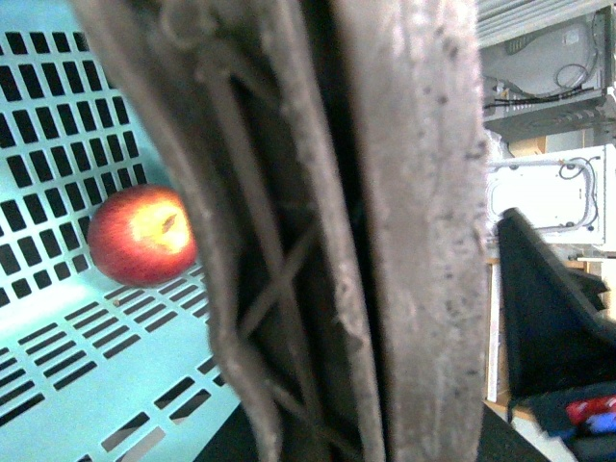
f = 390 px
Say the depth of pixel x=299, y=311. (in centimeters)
Estimated at 5.7 cm.
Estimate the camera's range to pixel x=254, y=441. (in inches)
It's roughly 2.3 in from the lens.
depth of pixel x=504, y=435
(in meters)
Depth: 0.060 m.
